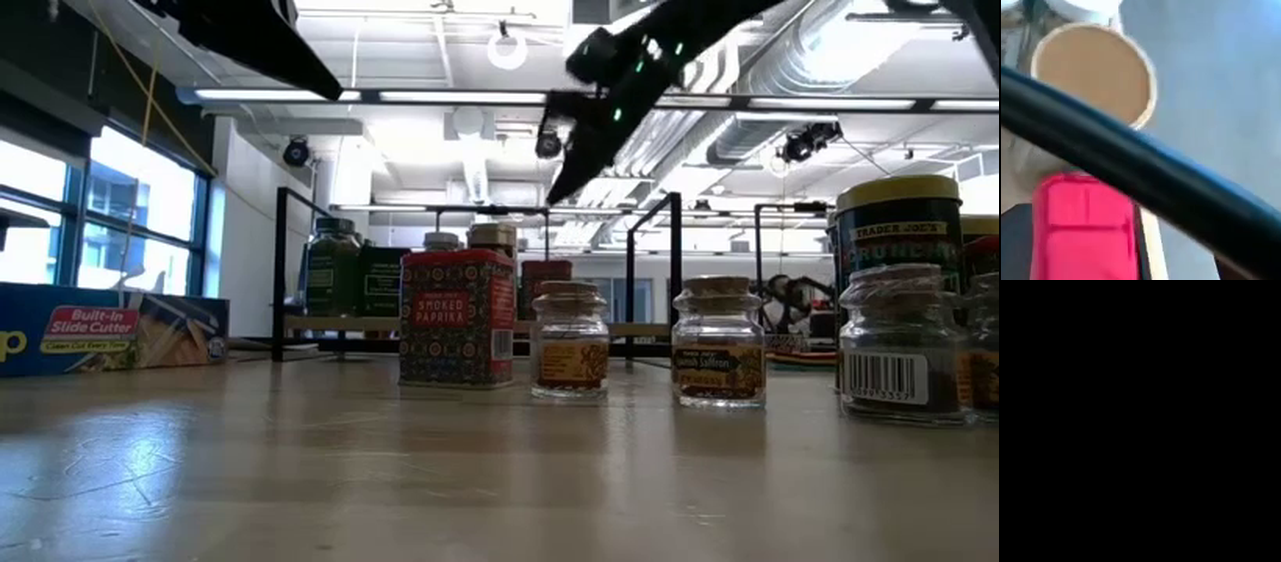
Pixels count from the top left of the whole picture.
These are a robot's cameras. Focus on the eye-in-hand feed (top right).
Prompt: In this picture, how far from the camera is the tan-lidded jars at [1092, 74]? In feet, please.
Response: 0.6

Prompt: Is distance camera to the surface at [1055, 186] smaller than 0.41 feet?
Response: no

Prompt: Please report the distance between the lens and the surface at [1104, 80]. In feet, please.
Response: 0.6

